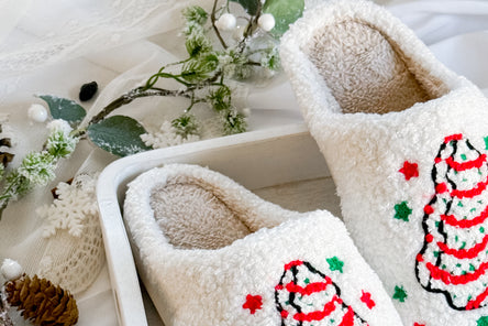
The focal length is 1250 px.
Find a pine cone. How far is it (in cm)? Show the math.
Pixel: (42, 302)
Opposite edges: (6, 283), (76, 319)
Size in the image = √((76 - 6)² + (319 - 283)²) = 79 px
True size ≈ 5.2 cm
Depth = focal length × true size / size in the image = 1250 × 5.2 / 79 = 82.3 cm
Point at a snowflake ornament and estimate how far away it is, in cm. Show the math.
Pixel: (70, 206)
Opposite edges: (43, 236), (96, 177)
Size in the image = √((96 - 43)² + (236 - 177)²) = 79 px
True size ≈ 5.5 cm
Depth = focal length × true size / size in the image = 1250 × 5.5 / 79 = 87.0 cm
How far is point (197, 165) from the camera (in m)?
0.804
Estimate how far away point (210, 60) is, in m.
0.893
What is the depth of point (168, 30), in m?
0.974
